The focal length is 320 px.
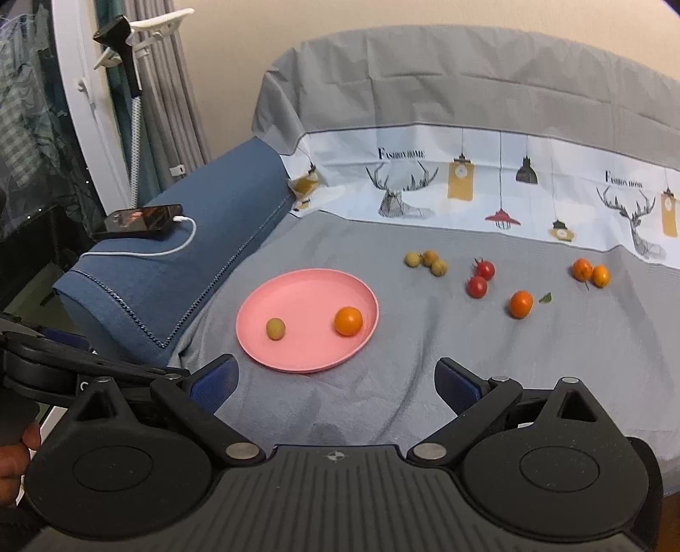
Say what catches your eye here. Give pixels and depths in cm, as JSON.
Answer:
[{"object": "blue armrest", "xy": [179, 272], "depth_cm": 42.5}, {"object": "orange", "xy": [349, 322], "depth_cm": 40.9}, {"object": "patterned backrest cover", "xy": [489, 187], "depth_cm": 67.3}, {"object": "yellow-green fruit", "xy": [275, 328], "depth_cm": 42.7}, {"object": "phone", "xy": [138, 221], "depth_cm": 42.1}, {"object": "pink plate", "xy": [259, 357], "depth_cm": 40.0}]

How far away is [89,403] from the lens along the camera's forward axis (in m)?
0.066

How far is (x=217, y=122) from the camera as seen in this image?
3.381 feet

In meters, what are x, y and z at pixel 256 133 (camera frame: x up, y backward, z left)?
(0.423, -0.801, 0.224)

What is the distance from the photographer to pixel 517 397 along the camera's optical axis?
7.6 centimetres

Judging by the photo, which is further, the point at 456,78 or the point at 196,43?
the point at 196,43

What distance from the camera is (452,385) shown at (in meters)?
0.115

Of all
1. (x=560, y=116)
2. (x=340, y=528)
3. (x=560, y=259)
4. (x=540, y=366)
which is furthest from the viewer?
(x=560, y=116)

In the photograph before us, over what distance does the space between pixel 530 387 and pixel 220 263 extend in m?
0.506

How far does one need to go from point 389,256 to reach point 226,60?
3.033ft

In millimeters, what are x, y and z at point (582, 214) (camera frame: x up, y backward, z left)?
(163, -566, -573)

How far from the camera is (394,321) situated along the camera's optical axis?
0.444 m

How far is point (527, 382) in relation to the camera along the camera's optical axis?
324 mm

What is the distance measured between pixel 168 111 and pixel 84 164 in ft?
1.258

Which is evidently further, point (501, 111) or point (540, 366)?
point (501, 111)

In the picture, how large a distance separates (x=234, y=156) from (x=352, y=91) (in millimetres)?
327

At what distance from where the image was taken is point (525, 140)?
60.9 centimetres

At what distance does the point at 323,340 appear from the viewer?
16.61 inches
